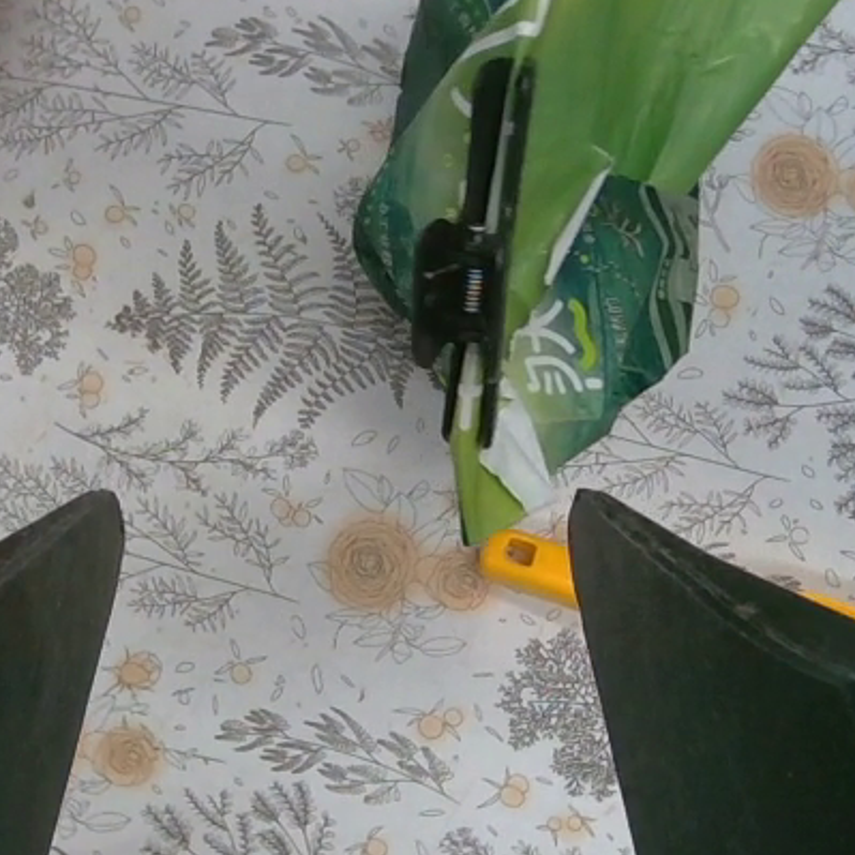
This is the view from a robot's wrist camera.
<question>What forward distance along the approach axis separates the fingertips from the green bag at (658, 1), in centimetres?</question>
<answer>15.2 cm.</answer>
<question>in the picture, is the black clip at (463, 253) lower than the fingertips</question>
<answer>No.</answer>
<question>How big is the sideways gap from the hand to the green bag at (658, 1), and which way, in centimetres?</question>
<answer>8.5 cm right.</answer>
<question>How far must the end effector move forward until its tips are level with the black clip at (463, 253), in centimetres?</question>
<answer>7.3 cm.</answer>
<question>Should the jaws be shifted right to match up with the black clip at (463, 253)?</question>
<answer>Yes.</answer>
